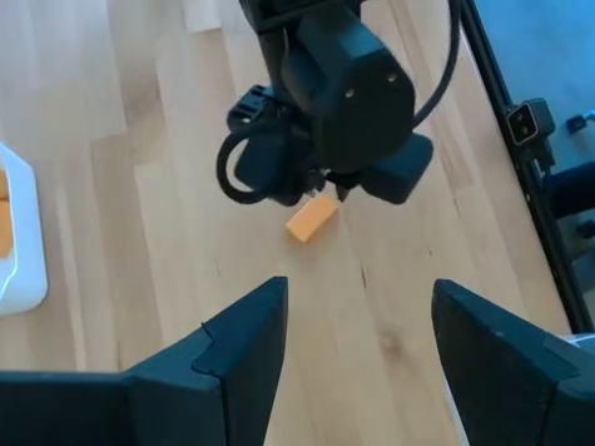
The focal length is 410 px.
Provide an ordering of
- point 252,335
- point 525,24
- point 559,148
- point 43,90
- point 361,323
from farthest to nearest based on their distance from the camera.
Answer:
point 525,24 > point 559,148 > point 43,90 > point 361,323 > point 252,335

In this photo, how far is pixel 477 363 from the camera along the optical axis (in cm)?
7.8

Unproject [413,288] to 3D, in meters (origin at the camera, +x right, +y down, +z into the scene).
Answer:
(0.141, 0.079, 0.480)

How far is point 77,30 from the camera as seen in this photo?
1.828 feet

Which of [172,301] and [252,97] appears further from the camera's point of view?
[172,301]

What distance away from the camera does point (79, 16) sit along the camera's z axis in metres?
0.56

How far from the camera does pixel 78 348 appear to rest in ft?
1.52

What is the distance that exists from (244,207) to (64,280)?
22.1 cm

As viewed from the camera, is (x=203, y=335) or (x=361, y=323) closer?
(x=203, y=335)

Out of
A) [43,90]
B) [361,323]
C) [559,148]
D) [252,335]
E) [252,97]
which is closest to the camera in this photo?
[252,335]

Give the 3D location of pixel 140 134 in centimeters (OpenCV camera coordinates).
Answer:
(-19.5, -11.1, 52.3)

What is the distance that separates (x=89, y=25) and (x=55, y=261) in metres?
0.32

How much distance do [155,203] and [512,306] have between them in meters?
0.45

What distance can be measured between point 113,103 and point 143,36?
0.339 ft

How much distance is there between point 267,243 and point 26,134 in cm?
32.9

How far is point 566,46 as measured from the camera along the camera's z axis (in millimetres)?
1408

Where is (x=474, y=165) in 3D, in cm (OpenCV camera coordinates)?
(23.3, -7.5, 51.9)

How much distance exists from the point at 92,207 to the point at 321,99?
391 millimetres

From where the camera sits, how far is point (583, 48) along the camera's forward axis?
55.44 inches

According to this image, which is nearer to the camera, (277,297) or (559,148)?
(277,297)

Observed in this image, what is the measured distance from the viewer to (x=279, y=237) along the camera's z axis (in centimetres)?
49.4

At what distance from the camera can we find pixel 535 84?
4.496ft

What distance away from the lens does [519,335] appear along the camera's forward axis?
2.76 inches
